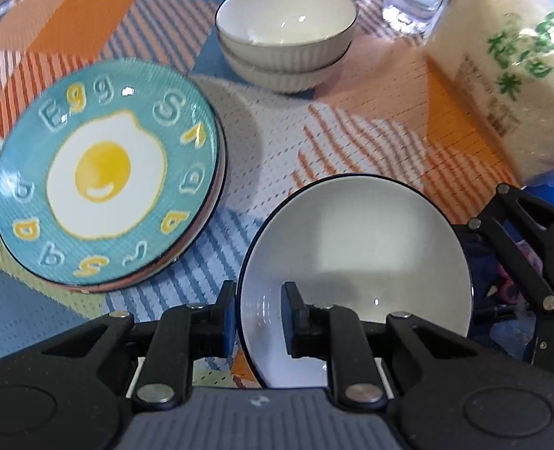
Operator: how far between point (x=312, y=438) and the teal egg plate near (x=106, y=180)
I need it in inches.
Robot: The 3D distance between point (x=312, y=438) and the teal egg plate near (x=106, y=180) comes to 10.2in.
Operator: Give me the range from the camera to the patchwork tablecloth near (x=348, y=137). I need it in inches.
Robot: From the lens, the patchwork tablecloth near (x=348, y=137) is about 12.0in away.
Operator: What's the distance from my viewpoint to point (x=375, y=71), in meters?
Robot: The distance from the camera to point (x=375, y=71) is 0.332m.
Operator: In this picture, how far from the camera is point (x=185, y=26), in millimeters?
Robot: The distance between the lens and point (x=185, y=26) is 342mm.
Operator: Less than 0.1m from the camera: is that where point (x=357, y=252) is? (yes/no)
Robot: No.
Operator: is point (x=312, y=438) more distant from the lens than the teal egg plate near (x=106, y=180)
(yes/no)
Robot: No.
